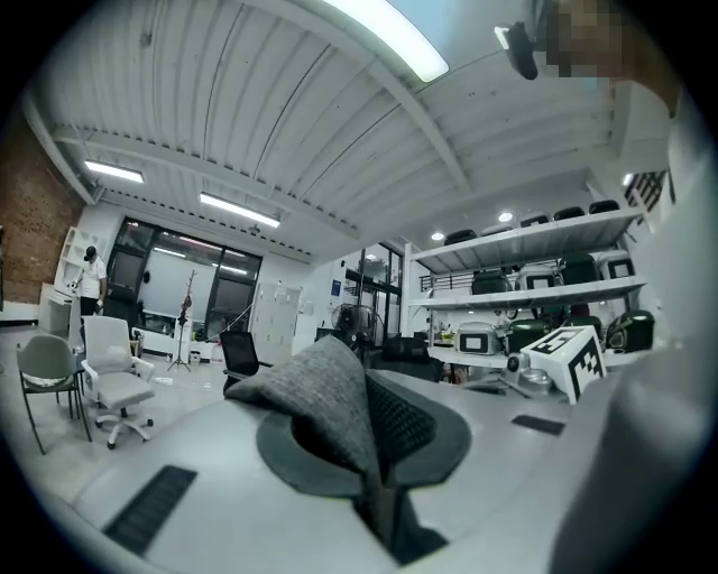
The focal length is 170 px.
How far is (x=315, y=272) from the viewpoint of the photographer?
472.7 cm

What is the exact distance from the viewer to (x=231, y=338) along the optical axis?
55.85 inches

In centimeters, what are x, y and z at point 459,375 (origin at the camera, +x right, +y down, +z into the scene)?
(115.6, 101.6, 162.7)

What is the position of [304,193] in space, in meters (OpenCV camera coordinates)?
(-0.776, -1.360, 2.245)

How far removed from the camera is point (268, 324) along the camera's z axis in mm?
3318

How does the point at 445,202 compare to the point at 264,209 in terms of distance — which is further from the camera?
the point at 264,209

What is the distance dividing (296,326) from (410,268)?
3.065 metres

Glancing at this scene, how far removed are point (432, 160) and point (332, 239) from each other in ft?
8.285

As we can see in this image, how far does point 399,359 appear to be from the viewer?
1.199 m

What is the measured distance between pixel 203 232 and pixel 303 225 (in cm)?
245.9

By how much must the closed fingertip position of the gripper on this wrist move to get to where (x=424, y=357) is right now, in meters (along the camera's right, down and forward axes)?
(0.461, 0.447, 0.982)

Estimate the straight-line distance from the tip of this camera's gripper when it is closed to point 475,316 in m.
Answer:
1.911

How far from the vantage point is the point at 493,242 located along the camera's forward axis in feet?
3.543

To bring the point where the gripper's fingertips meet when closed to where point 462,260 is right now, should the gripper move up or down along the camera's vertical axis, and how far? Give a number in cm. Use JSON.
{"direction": "up", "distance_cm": 30.2}

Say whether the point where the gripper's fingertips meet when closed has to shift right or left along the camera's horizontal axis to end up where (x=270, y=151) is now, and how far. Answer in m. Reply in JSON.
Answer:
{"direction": "left", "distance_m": 1.015}

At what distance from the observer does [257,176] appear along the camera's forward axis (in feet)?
6.196

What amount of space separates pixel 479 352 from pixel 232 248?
195.58 inches

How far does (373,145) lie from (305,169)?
891mm

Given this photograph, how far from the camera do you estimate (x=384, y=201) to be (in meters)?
2.291

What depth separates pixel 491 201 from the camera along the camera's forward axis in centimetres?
160.2

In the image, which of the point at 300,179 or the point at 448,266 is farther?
the point at 300,179

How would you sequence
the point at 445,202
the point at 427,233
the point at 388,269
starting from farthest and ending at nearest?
1. the point at 388,269
2. the point at 427,233
3. the point at 445,202

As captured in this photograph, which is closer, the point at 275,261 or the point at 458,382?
the point at 458,382

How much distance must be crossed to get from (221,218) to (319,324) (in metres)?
3.531

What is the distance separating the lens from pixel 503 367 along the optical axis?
852mm

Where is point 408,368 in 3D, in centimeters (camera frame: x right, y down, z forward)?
(37.5, 60.5, 114.0)

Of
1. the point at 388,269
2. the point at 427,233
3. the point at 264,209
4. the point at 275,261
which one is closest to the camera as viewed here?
the point at 264,209
